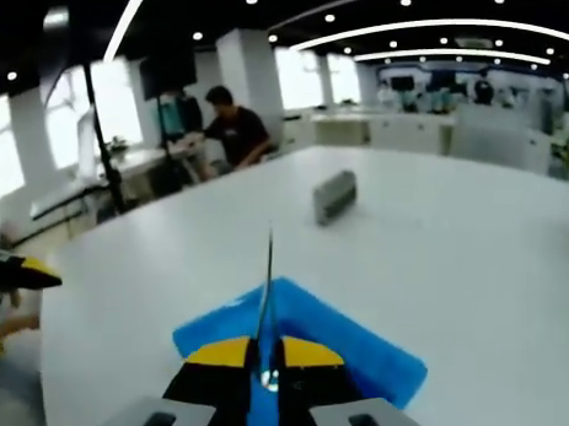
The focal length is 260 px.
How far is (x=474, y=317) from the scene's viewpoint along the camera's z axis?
8.34 inches

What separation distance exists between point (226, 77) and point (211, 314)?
4.214 metres

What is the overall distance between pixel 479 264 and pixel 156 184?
9.159ft

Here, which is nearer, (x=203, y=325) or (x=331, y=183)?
(x=203, y=325)

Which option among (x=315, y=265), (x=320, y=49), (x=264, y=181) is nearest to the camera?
(x=315, y=265)

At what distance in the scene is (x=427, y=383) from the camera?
16.4 centimetres

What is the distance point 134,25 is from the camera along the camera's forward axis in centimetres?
242.0

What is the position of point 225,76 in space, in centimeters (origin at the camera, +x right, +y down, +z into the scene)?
(-90.7, -218.3, 367.7)

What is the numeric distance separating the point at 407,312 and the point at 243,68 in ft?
12.772

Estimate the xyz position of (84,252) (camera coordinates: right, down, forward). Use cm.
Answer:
(-46.2, 9.4, 47.0)

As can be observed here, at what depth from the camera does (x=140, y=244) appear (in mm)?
478

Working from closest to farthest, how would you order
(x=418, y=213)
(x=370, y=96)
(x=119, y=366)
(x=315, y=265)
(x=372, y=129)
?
(x=119, y=366)
(x=315, y=265)
(x=418, y=213)
(x=372, y=129)
(x=370, y=96)

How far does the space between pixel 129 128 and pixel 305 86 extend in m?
3.584

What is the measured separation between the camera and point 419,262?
32.3cm

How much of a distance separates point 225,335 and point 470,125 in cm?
152.9

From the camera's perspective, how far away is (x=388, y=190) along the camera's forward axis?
1.903 feet

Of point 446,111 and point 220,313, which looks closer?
point 220,313

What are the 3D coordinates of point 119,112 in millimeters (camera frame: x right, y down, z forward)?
(-2538, -1586, 3251)

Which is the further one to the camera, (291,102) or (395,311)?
(291,102)

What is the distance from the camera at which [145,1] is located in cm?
198.9

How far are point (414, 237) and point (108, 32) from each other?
4.088 metres

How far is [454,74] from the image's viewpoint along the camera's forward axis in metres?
3.743

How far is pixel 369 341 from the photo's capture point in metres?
0.171
